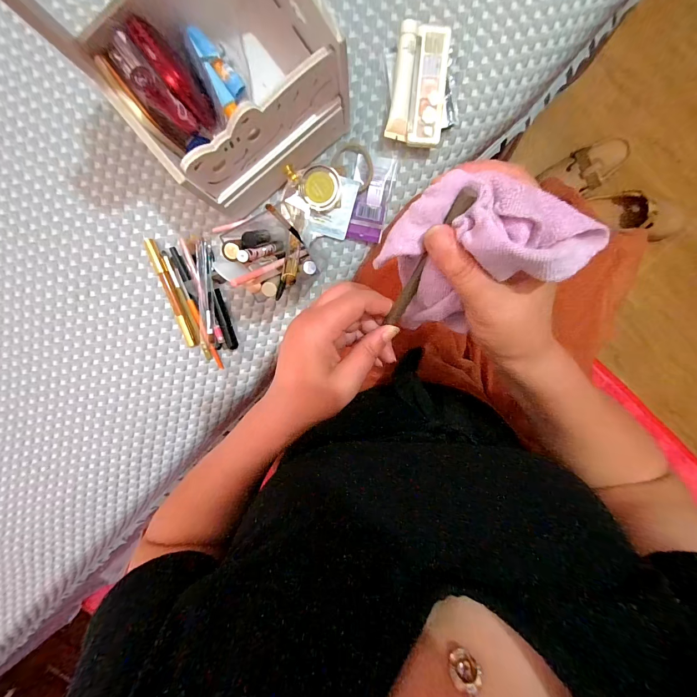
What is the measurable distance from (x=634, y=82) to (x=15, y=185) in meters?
1.253

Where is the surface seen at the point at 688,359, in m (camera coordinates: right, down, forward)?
(1.004, 0.032, 0.934)

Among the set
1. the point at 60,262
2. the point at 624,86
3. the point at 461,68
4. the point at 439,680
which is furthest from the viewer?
the point at 624,86

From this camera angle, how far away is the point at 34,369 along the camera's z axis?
437 mm

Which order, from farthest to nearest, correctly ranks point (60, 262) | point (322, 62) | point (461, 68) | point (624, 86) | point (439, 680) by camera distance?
point (624, 86)
point (60, 262)
point (461, 68)
point (322, 62)
point (439, 680)

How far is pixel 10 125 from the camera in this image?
384mm

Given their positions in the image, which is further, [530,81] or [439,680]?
[530,81]

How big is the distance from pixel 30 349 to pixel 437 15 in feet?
2.153

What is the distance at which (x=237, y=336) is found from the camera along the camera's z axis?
426mm

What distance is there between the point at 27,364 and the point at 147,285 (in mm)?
210

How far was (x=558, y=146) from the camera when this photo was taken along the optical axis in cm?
87.2

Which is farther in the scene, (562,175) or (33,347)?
(562,175)

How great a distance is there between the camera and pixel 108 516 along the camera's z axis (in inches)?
19.29

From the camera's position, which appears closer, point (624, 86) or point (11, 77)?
point (11, 77)

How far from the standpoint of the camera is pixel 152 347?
1.388 ft

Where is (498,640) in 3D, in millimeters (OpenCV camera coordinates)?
(76, 148, 160)

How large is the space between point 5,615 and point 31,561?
0.139 metres

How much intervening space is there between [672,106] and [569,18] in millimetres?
745

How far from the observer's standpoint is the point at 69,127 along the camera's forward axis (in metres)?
0.383

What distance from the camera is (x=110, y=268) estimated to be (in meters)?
0.407

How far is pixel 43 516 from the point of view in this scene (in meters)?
0.476

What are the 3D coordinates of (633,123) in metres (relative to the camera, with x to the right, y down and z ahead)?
(0.721, -0.569, 0.800)

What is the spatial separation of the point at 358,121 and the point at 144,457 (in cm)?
53.9
